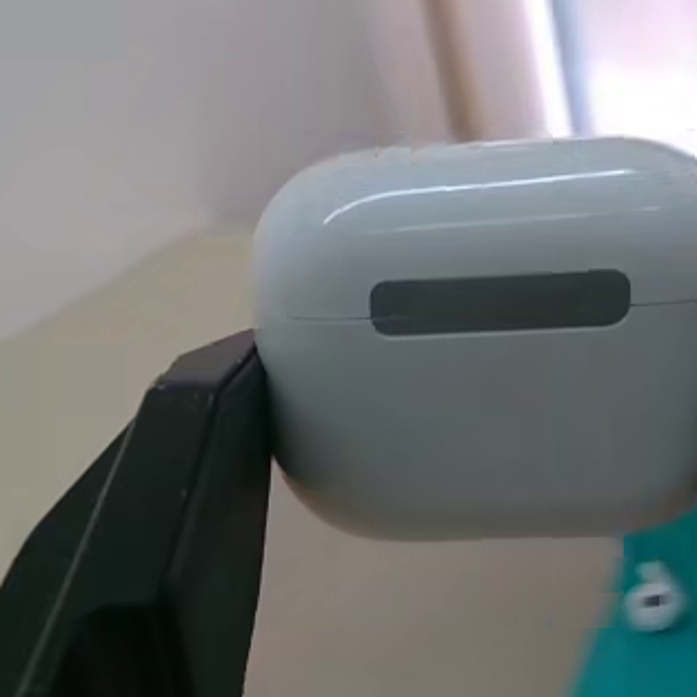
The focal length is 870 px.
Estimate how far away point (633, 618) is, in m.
0.299
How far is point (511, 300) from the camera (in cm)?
8.5
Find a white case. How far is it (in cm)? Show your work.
Pixel: (502, 325)
Edge pixels: (499, 144), (509, 536)
Apparent span = √((509 − 499)² + (536 − 144)²) = 392 px
Actual span ≈ 4.2 cm
Distance = focal length × actual span ÷ apparent span = 870 × 4.2 ÷ 392 = 9.3 cm
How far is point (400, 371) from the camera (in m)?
0.087
